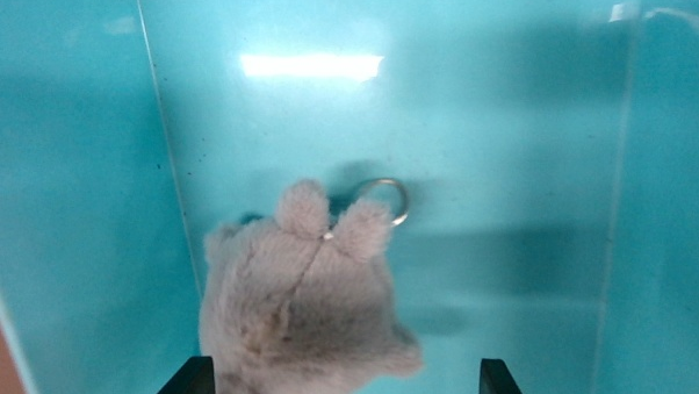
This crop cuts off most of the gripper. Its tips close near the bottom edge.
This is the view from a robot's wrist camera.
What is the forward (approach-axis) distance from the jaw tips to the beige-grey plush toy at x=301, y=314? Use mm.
8 mm.

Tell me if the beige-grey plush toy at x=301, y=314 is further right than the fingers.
No.

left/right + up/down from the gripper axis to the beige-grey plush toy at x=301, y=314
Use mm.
Left: 18 mm / up: 24 mm.

